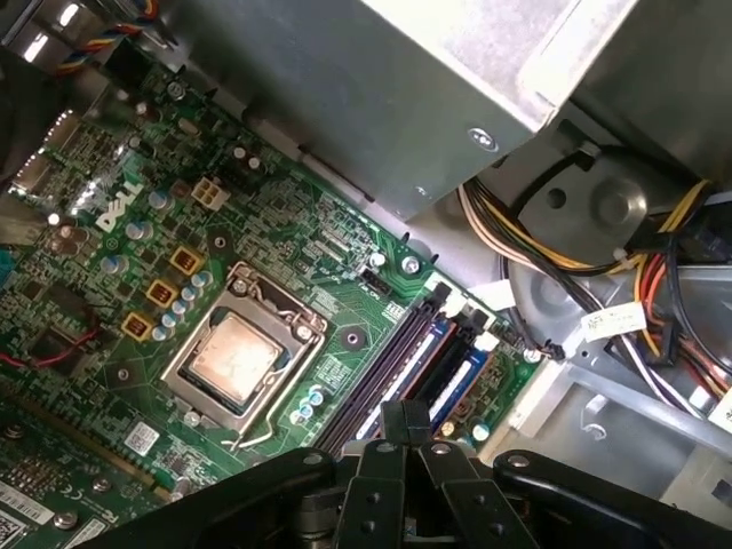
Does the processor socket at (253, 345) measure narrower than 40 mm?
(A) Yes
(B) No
B
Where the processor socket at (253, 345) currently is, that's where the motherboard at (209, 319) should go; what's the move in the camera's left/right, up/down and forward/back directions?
right 19 mm; down 12 mm; forward 1 mm
